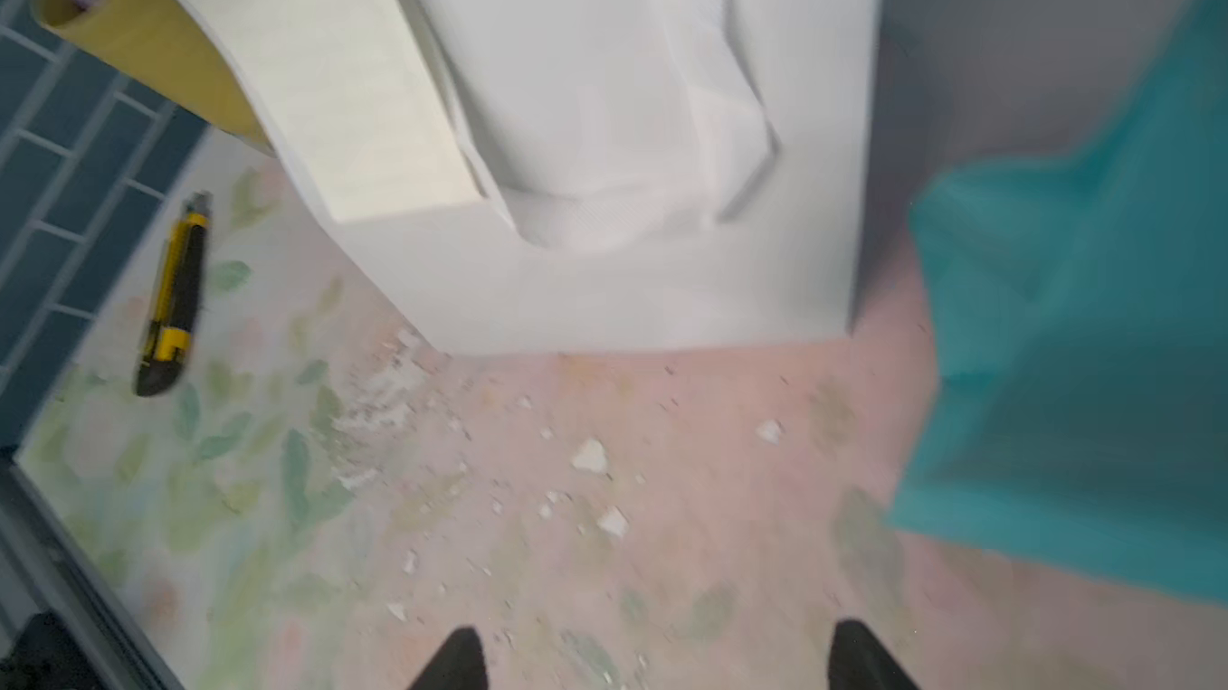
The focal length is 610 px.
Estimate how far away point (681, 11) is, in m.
0.183
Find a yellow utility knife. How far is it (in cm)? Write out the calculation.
Pixel: (185, 252)
Opposite edges: (156, 394), (199, 193)
Span in the image = sqrt((199 - 156)^2 + (394 - 193)^2) = 206 px
True span ≈ 16.3 cm
Distance = focal length * true span / span in the image = 610 * 16.3 / 206 = 48.3 cm
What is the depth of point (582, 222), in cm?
25.5
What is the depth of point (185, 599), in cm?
40.8
